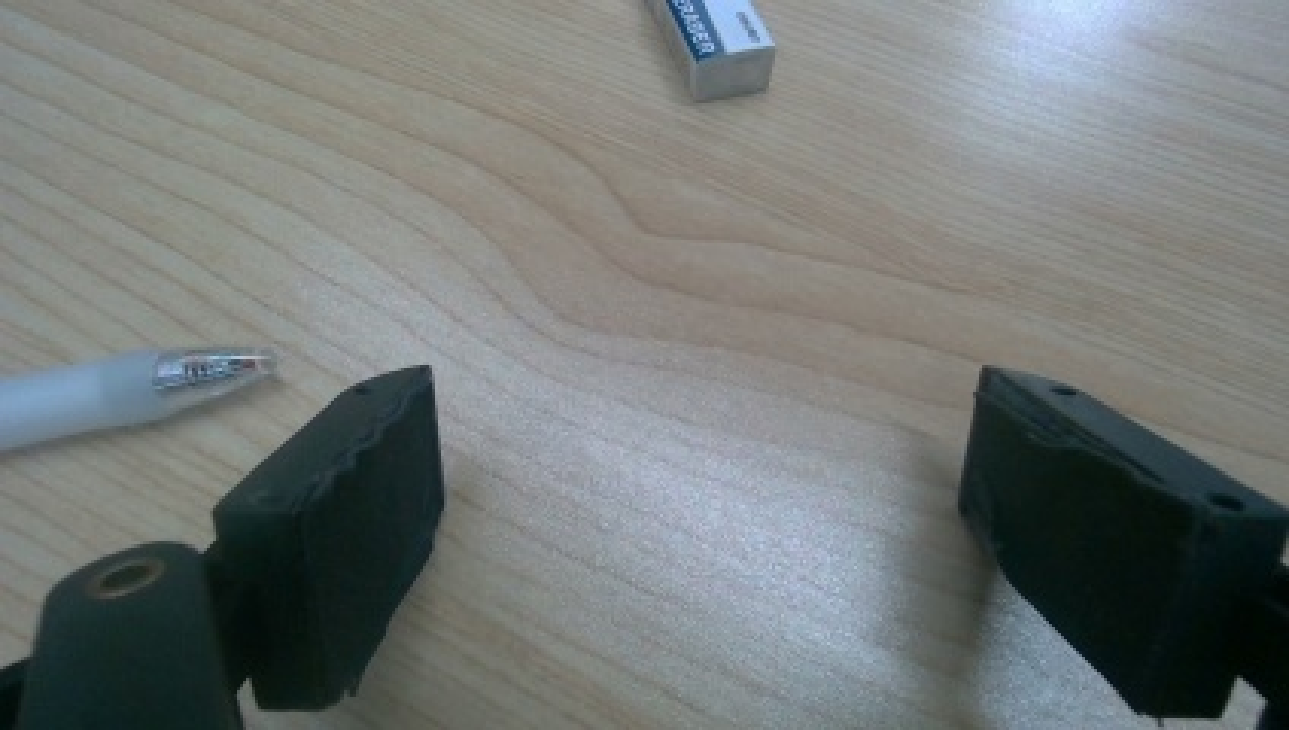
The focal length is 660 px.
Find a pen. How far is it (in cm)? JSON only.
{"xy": [132, 387], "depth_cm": 10.4}
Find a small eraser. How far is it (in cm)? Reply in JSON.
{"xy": [740, 68], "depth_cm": 14.0}
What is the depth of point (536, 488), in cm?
10.4
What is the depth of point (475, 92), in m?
0.148
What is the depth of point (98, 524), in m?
0.101
